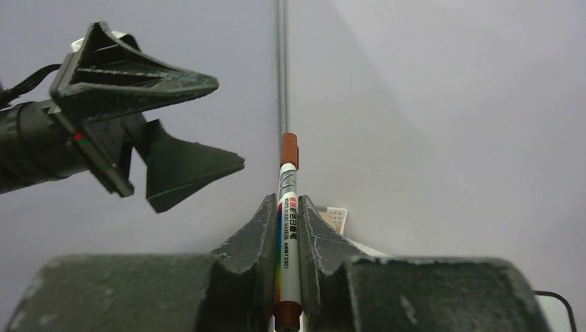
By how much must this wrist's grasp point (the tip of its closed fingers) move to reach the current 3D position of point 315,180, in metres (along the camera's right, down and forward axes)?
(0.080, 0.028, 0.825)

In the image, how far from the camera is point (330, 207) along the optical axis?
0.942 m

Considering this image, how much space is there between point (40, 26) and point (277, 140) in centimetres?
64.7

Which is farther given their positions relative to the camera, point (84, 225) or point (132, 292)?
point (84, 225)

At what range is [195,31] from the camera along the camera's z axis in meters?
0.740

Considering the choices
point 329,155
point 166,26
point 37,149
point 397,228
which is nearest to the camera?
point 37,149

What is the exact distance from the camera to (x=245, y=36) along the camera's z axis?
33.36 inches

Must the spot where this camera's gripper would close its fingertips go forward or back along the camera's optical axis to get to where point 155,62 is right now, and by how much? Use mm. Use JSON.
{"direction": "forward", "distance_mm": 46}

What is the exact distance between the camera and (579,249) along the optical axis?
0.552m

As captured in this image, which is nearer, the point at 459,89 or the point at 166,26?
the point at 459,89

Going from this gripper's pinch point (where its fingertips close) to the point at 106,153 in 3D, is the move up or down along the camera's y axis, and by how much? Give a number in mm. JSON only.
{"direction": "up", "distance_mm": 26}

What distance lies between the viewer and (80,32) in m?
0.580

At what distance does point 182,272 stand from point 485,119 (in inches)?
28.56

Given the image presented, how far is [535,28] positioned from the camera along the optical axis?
1.766 feet

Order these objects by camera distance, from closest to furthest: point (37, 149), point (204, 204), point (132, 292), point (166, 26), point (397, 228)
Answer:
point (132, 292)
point (37, 149)
point (166, 26)
point (397, 228)
point (204, 204)

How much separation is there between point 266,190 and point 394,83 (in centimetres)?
52.8

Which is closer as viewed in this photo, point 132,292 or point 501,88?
point 132,292

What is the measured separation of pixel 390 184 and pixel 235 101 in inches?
19.27

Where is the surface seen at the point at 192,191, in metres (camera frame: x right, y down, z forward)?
(-0.078, 0.020, 0.235)

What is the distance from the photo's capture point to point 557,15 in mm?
518

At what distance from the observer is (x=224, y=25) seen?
0.794 metres

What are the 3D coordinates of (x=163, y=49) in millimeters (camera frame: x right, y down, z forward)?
(-299, -275, 693)

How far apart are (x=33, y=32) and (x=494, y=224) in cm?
98.1

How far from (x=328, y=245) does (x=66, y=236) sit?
0.733 meters

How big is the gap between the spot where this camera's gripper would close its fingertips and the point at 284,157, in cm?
4.9

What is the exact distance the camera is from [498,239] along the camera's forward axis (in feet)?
2.102

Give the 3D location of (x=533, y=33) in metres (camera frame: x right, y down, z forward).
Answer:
(0.442, -0.244, 0.540)
